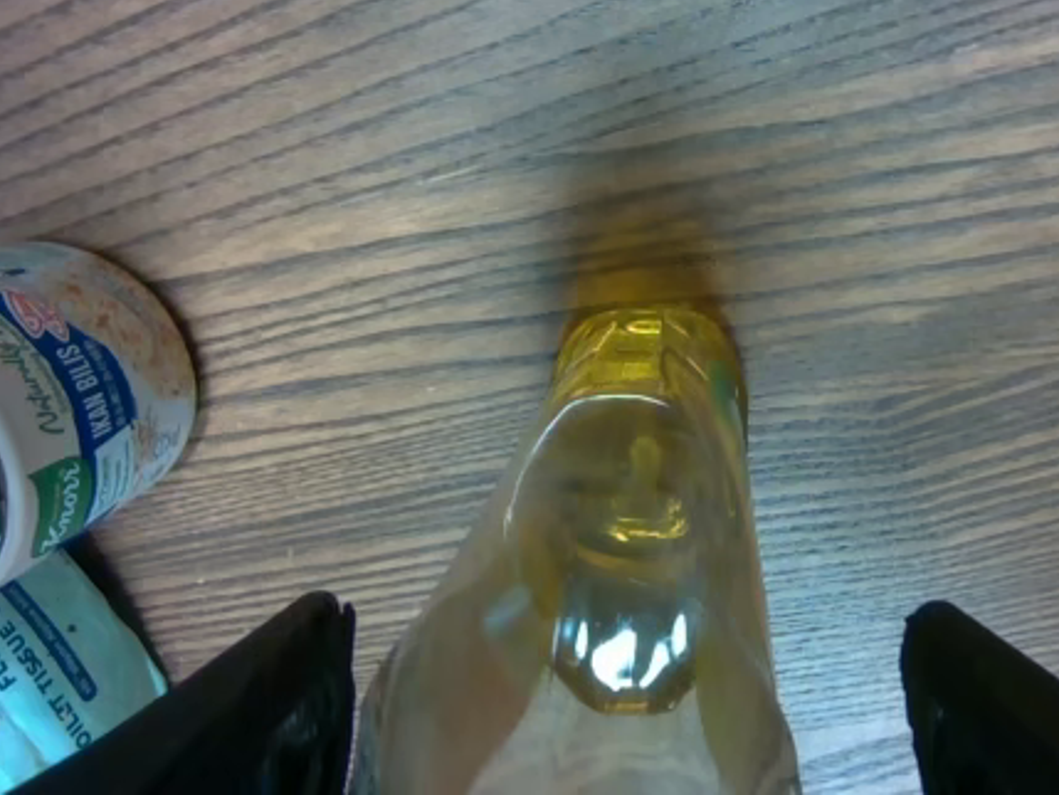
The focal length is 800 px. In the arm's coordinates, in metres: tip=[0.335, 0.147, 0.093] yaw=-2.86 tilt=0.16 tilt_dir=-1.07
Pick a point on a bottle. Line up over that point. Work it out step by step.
Bottle: at (28, 359)
Spot straight below the gripper: (666, 379)
Offset right in the image ~ -0.120 m
Offset up in the image ~ 0.016 m
Image right, in the arm's axes = (cos(yaw), sin(yaw)) = (cos(-2.86), sin(-2.86)) = (-0.961, -0.278)
Image up, in the arm's axes = (-sin(yaw), cos(yaw)) = (0.278, -0.961)
Move = offset right * image right + offset up * image up = -0.120 * (-0.961, -0.278) + 0.016 * (0.278, -0.961) = (0.120, 0.018) m
New position = tip + move = (0.335, 0.147) + (0.120, 0.018) = (0.455, 0.165) m
Length of the move = sqrt(0.120**2 + 0.018**2) = 0.121 m
Lined up already (within 0.02 m)? 0.121 >= 0.02, so no
